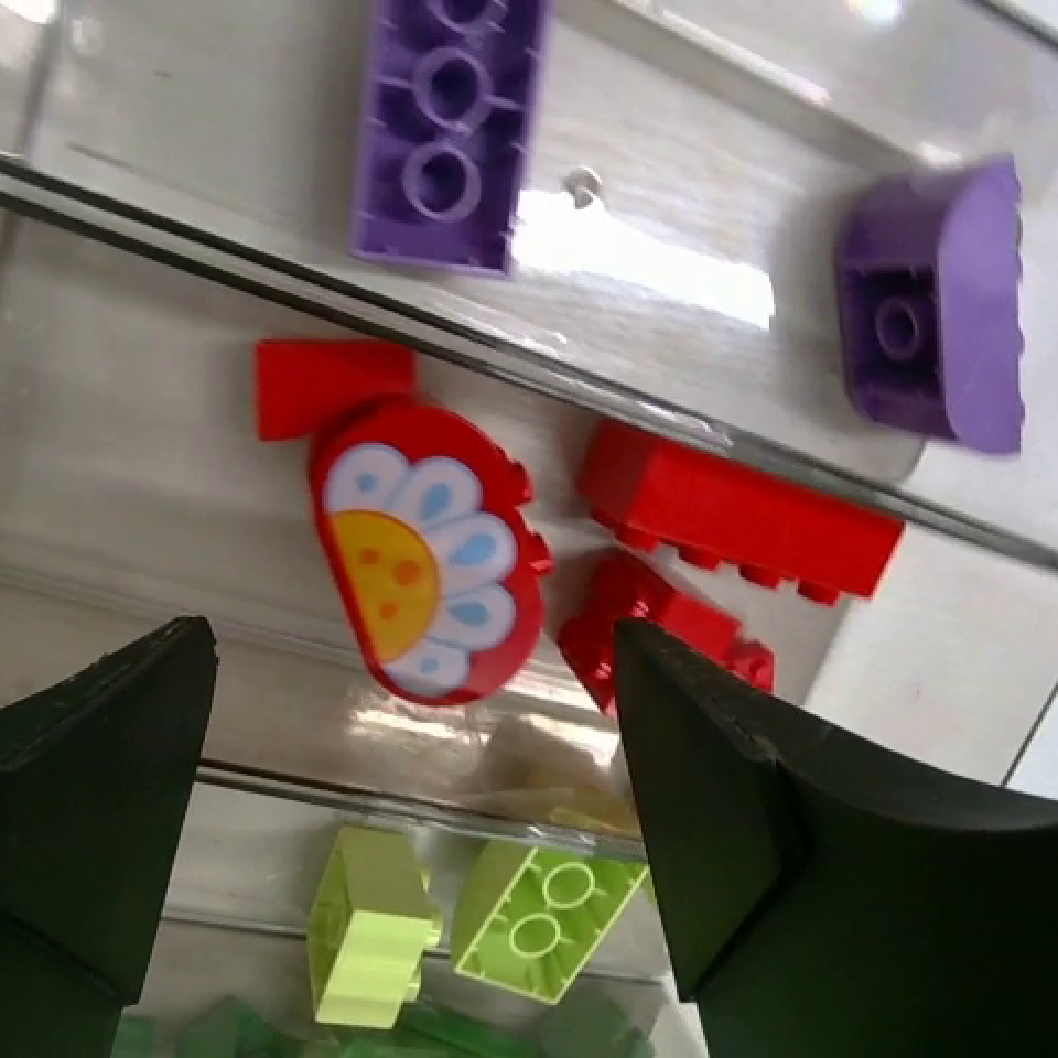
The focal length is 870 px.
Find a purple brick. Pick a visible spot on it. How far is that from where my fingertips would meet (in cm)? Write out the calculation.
Where the fingertips would meet: pixel (406, 635), depth ≈ 14.9 cm
Purple brick: pixel (450, 65), depth ≈ 15.7 cm
Ahead = object depth − fingertip depth = 15.7 − 14.9 = 0.8 cm
Right of the fingertips ≈ 0.8 cm
Down from the fingertips ≈ -10.3 cm
Distance = √(ahead² + right² + down²) = √(0.8² + 0.8² + (-10.3)²) = 10.4 cm
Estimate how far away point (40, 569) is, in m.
0.188
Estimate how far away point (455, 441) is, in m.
0.164
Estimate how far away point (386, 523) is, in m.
0.165
